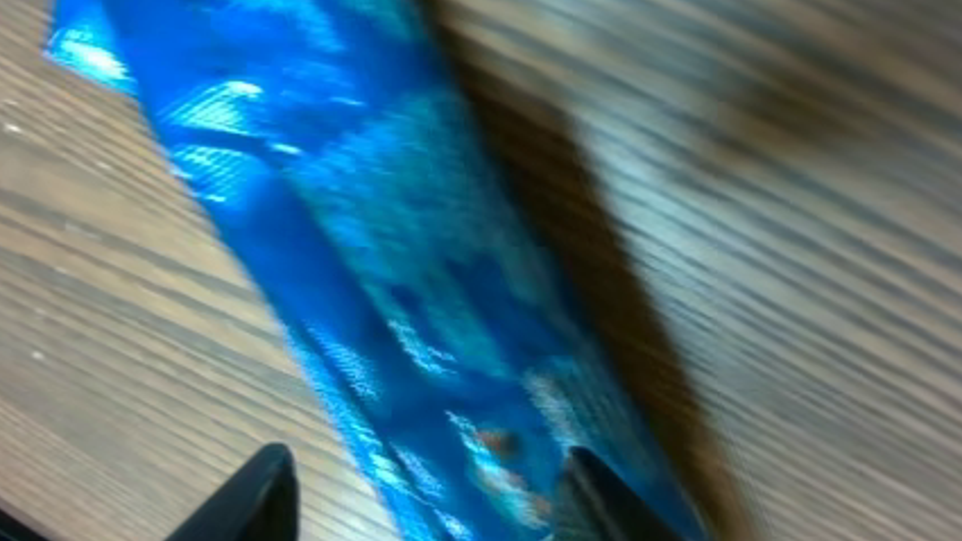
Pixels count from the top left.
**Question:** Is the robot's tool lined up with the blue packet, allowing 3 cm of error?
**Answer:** nope

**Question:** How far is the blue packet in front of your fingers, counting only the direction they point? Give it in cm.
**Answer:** approx. 3.6 cm

